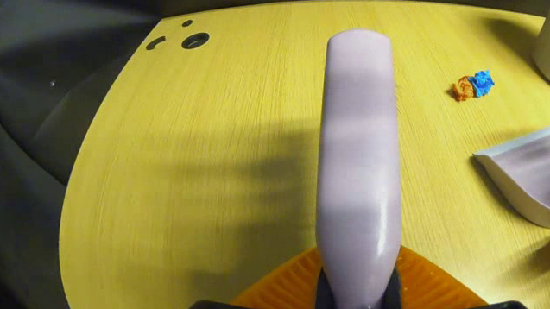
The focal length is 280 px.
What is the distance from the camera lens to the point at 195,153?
325 mm

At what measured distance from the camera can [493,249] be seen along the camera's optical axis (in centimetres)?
19.6

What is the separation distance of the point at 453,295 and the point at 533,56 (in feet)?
1.768

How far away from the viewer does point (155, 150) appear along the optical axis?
1.113 ft

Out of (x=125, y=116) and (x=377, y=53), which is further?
(x=125, y=116)

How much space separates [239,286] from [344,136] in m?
0.203

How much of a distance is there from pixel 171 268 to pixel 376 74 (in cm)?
27.9

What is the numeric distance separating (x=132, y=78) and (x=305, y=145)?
0.354 metres

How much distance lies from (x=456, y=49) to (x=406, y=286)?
0.449m

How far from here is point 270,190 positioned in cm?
28.3

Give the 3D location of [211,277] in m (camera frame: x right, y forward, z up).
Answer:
(-0.071, 0.245, -0.136)

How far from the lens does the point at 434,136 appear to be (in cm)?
28.0

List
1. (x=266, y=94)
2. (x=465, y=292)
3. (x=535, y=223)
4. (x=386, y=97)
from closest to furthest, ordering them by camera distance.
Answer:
(x=465, y=292), (x=386, y=97), (x=535, y=223), (x=266, y=94)

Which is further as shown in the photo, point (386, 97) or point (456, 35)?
point (456, 35)

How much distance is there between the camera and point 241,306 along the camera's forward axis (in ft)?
0.284

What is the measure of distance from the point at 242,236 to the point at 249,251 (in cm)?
1.8

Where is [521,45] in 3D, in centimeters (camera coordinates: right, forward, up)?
(47.4, 34.2, 24.2)

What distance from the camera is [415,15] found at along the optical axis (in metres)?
0.426

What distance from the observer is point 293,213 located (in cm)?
26.5

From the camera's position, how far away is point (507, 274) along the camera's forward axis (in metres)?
0.177

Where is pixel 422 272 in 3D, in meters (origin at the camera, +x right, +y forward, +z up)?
(0.061, 0.102, -0.064)

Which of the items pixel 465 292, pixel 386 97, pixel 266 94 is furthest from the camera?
pixel 266 94

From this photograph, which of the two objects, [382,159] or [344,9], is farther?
[344,9]
